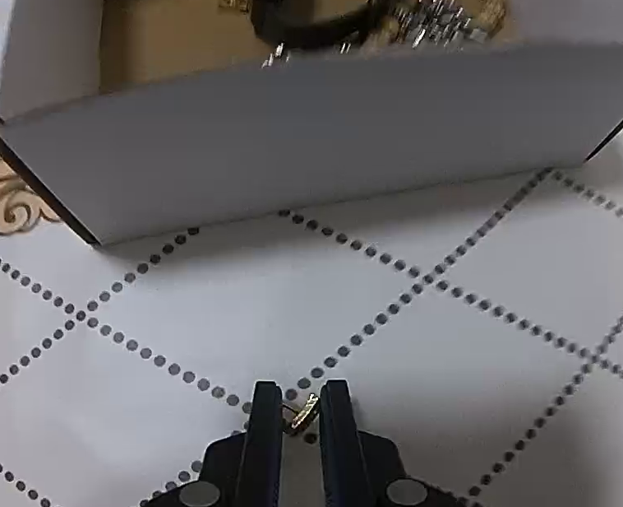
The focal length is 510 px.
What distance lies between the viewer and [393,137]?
4.96 inches

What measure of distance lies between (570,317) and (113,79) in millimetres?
181

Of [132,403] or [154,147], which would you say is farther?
[132,403]

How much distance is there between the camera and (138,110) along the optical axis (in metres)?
0.09

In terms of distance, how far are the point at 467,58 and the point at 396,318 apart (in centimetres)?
7.8

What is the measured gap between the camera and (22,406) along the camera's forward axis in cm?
13.3

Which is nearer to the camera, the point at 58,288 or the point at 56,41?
the point at 56,41

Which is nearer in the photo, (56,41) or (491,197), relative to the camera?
(56,41)

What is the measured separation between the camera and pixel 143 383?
138 mm

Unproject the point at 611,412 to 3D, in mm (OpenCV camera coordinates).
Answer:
(99, 51, 139)

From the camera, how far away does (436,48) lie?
9.4cm

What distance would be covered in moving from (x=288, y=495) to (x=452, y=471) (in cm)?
4.8

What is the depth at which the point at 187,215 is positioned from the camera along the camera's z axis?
0.14 m

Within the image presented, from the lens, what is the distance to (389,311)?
148 millimetres

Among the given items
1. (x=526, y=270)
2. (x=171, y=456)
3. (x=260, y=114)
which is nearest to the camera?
(x=260, y=114)

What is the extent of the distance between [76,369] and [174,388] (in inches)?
1.25

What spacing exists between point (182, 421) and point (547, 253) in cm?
12.7

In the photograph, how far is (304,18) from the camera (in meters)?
0.18

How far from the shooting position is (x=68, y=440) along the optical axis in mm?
130

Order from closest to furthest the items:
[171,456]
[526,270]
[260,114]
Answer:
[260,114] → [171,456] → [526,270]

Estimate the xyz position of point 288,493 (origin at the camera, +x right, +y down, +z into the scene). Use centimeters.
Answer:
(-0.6, 6.7, 13.0)

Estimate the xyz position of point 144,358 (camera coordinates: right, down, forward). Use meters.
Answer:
(-0.049, 0.031, 0.140)

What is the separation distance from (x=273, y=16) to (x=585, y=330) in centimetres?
14.8
